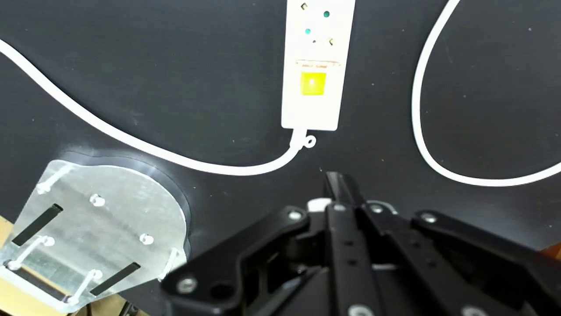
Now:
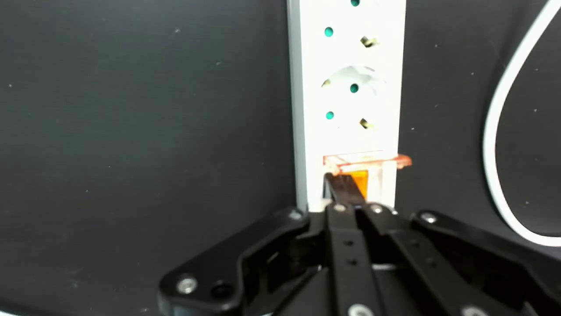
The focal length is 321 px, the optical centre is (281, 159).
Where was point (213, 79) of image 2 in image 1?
[248, 14]
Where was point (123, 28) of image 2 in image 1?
out of view
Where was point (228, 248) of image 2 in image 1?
on the gripper
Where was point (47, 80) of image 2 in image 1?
out of view
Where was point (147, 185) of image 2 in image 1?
[192, 73]
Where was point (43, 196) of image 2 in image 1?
[129, 61]
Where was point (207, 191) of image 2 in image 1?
[228, 87]
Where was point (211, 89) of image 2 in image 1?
[245, 21]
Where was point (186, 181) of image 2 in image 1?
[216, 77]
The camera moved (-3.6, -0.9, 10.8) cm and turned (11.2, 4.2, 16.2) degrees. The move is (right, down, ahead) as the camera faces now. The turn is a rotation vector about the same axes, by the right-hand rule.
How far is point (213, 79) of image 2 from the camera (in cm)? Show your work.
Match in image 1: (248, 14)
Lens distortion: small
Corrected for the turn = (248, 14) rotated by (-11.2, -4.2, -16.2) degrees = (198, 99)
Disparity in y = 99 - 79 = 20 px
Pixels from centre = 99 - 159 = -60 px
Depth = (focal length * move down - pixels from centre * move ahead) / disparity = (321 * (-0.9) - (-60) * 10.8) / 20 = (-288.9 - (-648)) / 20 = 359.1 / 20 = 18.0 cm
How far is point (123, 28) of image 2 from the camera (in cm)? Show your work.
Match in image 1: out of view, so can't triangulate
Depth ~ 16.6 cm
